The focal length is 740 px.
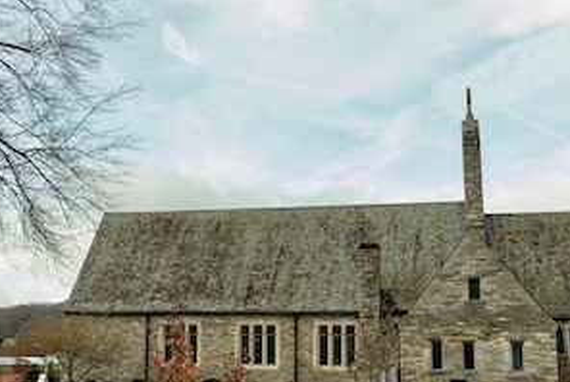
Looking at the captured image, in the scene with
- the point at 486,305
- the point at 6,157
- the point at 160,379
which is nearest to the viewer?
the point at 160,379

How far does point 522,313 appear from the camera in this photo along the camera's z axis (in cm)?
2753

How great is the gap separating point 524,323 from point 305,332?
8.25m

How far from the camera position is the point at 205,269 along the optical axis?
32.1 meters

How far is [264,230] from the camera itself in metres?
33.4

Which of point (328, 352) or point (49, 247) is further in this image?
point (328, 352)

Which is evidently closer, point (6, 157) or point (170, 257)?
point (6, 157)

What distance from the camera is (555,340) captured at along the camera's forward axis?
27.2m

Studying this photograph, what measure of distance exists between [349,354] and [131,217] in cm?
1263

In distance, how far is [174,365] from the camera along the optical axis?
6.98 metres

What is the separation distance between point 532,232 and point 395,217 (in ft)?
18.9

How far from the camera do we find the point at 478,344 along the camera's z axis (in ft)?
91.1

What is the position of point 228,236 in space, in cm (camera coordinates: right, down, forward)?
(-260, 207, 3350)

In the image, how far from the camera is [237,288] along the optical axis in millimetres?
31087

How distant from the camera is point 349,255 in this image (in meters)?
31.5

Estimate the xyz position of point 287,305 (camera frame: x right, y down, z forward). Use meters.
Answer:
(0.09, 4.65, 30.02)

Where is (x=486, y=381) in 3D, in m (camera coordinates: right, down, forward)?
(7.32, 6.95, 27.51)

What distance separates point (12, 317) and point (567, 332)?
5305 cm

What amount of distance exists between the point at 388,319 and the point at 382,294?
5.46ft

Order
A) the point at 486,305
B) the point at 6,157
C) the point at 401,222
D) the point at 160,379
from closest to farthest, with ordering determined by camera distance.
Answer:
the point at 160,379, the point at 6,157, the point at 486,305, the point at 401,222

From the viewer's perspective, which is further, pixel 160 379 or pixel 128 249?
pixel 128 249

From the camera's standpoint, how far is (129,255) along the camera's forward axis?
33.4 m

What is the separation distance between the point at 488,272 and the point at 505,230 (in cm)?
512
